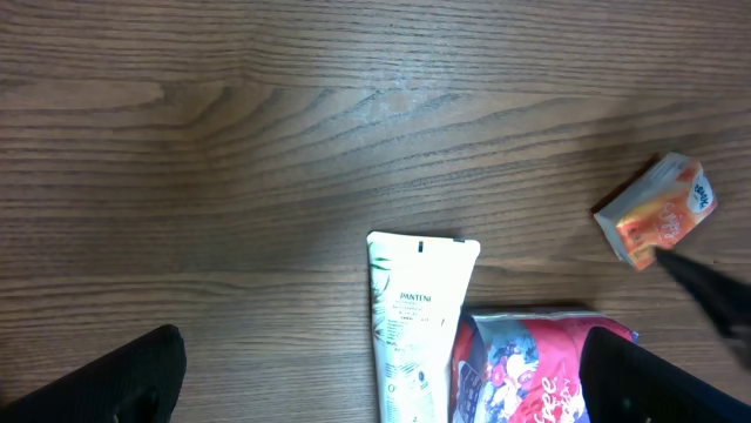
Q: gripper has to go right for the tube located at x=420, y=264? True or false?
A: true
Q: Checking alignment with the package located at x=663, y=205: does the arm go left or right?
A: right
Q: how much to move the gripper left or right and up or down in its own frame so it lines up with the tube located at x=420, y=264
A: 3.0 centimetres right / 7.3 centimetres down
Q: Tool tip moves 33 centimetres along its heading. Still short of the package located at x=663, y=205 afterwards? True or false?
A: false
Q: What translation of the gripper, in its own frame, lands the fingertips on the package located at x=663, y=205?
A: 19.9 centimetres right / 3.8 centimetres down / 16.7 centimetres forward
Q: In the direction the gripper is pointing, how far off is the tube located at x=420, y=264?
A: about 14.5 centimetres
